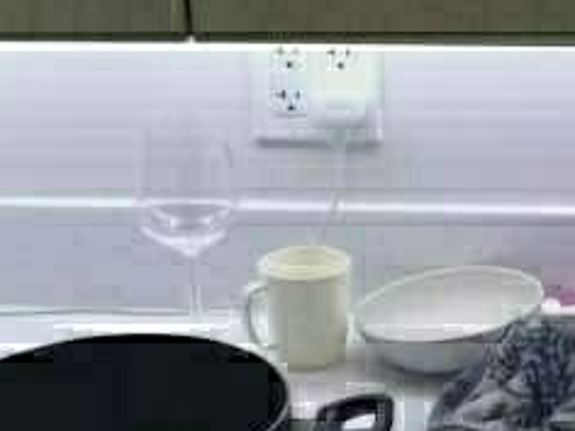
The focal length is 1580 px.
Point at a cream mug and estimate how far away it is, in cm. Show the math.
Position in the image: (300, 305)
Edges: (299, 244), (299, 368)
Size in pixels = 368 - 244 = 124 px
Real size ≈ 10.2 cm
Depth = focal length · real size / size in pixels = 1580 · 10.2 / 124 = 130.0 cm
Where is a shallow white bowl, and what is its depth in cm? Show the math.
Position in the image: (447, 315)
Edges: (364, 341), (542, 297)
Size in pixels = √((542 - 364)² + (341 - 297)²) = 183 px
Real size ≈ 15.1 cm
Depth = focal length · real size / size in pixels = 1580 · 15.1 / 183 = 130.4 cm
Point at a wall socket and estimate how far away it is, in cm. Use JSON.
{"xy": [315, 91], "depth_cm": 129.7}
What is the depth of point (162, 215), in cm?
118.8
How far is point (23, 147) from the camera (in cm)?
133.6
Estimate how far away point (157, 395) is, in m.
1.101
